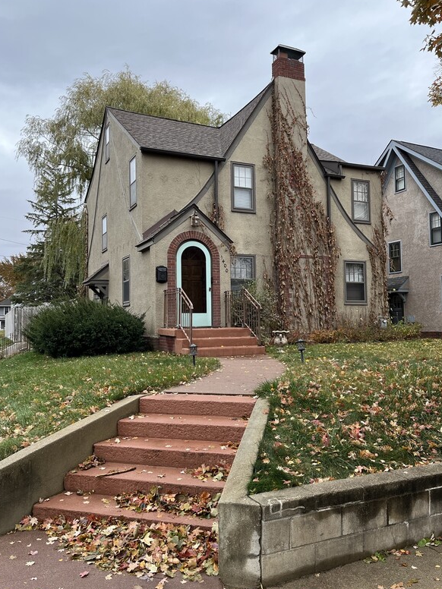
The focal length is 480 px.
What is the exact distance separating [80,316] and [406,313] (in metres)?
16.1

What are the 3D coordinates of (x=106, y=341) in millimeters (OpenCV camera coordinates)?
(-3025, 1255, 12714)

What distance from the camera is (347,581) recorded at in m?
3.53

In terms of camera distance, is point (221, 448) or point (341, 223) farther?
point (341, 223)

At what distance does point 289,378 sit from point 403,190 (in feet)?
63.6

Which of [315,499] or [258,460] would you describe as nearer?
[315,499]

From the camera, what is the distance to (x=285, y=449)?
4722mm

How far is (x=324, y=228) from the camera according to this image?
55.1 feet

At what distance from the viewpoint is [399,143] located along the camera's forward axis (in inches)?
928

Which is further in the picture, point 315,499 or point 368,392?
point 368,392

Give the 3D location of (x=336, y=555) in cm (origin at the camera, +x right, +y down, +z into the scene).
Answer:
(90, 203, 372)

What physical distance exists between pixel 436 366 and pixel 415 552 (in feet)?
16.1

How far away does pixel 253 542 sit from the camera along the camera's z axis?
348 cm

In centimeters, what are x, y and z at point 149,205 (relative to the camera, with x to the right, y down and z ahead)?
(-220, -274, 1470)

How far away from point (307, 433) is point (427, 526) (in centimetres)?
142

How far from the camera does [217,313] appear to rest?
1399 centimetres

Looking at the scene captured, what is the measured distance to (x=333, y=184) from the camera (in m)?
17.7

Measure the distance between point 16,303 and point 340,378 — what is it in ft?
109

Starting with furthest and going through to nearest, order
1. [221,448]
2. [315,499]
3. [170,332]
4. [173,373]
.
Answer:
[170,332]
[173,373]
[221,448]
[315,499]

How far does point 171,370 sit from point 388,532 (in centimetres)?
506

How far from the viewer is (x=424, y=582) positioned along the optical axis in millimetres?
3474

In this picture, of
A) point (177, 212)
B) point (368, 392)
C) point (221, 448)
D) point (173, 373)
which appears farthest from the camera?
point (177, 212)

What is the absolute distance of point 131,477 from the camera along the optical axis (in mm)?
4981
